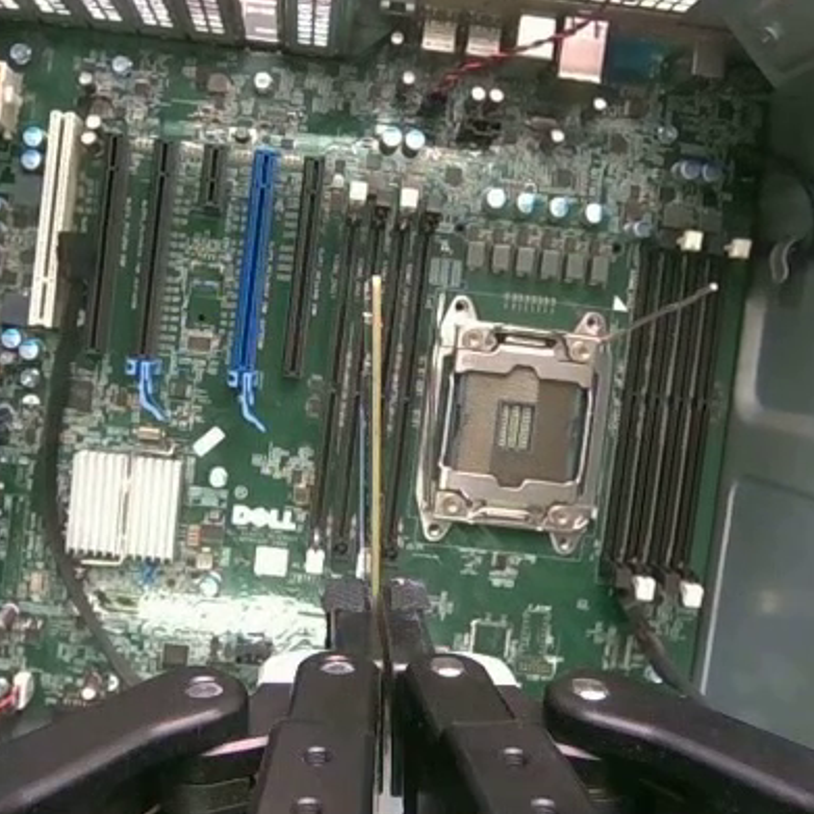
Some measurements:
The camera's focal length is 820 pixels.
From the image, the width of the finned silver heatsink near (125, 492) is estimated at 0.044 metres.
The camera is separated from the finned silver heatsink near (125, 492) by 0.336 metres.
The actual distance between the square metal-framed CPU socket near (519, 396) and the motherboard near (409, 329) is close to 0.054 metres.
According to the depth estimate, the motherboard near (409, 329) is 0.340 metres from the camera.
